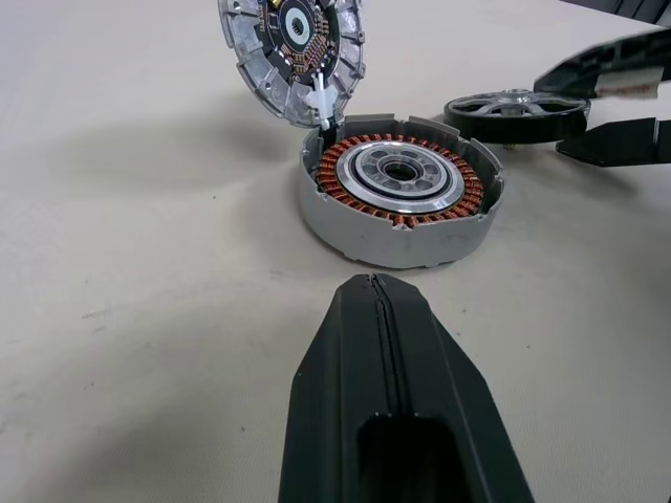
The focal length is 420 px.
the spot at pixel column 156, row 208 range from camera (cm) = 18.7
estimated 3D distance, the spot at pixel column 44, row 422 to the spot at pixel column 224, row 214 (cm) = 10.4
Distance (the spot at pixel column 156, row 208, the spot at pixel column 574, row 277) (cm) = 18.7
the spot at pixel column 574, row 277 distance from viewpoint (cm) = 17.7
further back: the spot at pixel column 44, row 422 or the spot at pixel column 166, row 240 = spot at pixel column 166, row 240
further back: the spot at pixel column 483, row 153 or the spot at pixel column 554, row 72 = spot at pixel column 554, row 72
